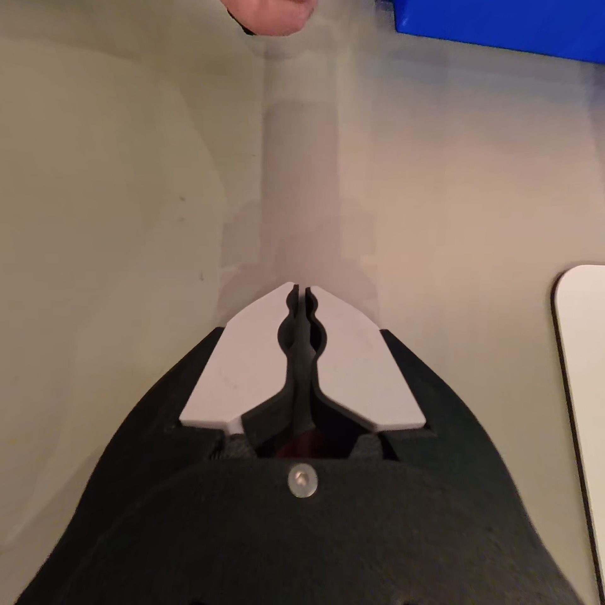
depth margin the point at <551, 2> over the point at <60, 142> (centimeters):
2.3
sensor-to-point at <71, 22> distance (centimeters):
15.8
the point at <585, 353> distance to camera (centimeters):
16.3
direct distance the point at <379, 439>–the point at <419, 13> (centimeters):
26.9
